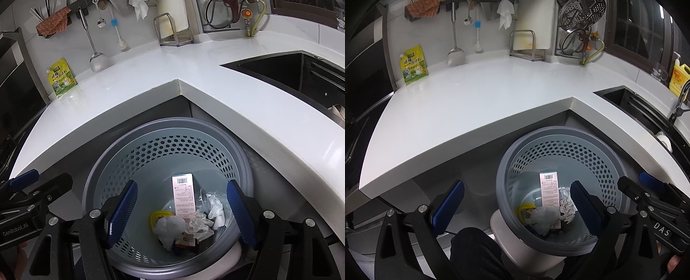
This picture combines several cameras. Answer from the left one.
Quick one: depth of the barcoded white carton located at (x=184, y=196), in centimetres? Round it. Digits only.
36

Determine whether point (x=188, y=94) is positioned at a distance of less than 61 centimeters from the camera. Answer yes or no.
yes

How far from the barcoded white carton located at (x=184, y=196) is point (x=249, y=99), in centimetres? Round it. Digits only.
28

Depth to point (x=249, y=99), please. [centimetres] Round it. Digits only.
17

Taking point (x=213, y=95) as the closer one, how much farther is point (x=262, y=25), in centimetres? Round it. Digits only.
30

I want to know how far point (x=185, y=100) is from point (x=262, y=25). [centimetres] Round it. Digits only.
64

